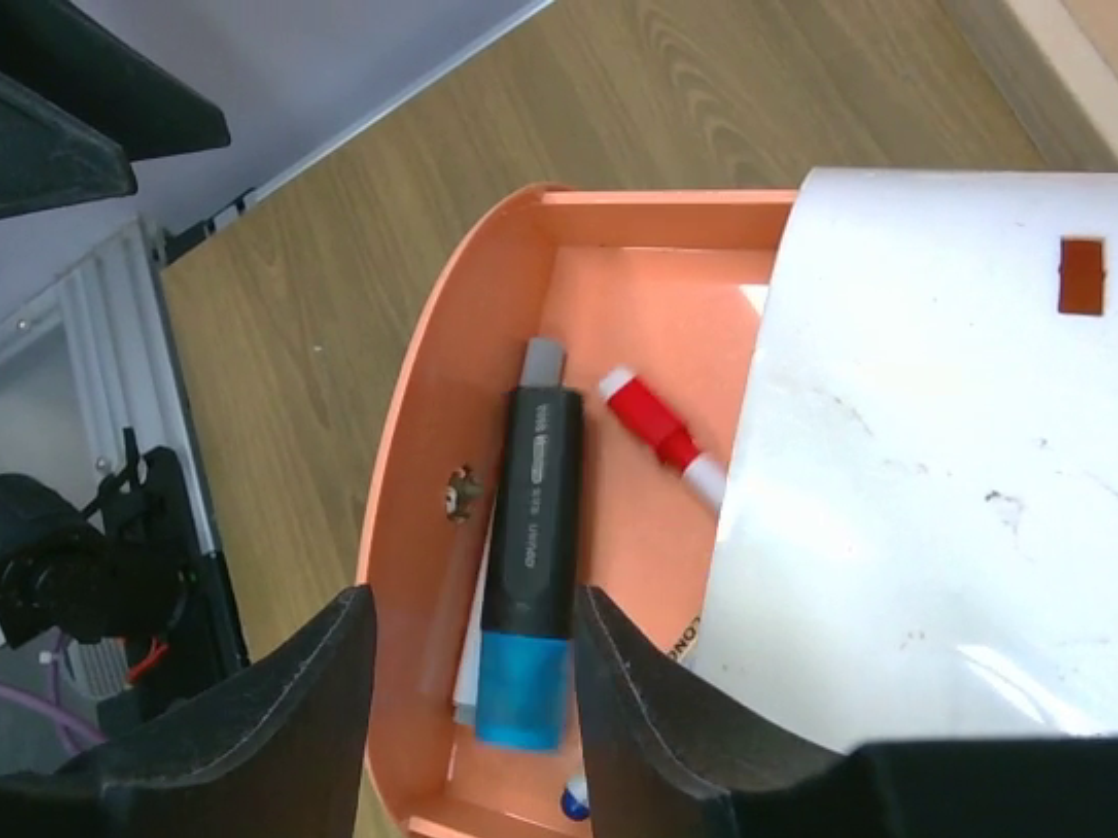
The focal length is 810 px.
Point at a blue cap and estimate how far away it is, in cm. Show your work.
Location: (526, 670)
Opposite edges: (518, 747), (527, 637)
Span in pixels = √((527 - 518)² + (747 - 637)²) = 110 px
Actual span ≈ 3.1 cm
Distance from the camera = focal length · actual span / span in pixels = 810 · 3.1 / 110 = 22.8 cm
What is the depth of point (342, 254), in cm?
53.7
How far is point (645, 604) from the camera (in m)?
0.23
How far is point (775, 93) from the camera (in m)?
0.44
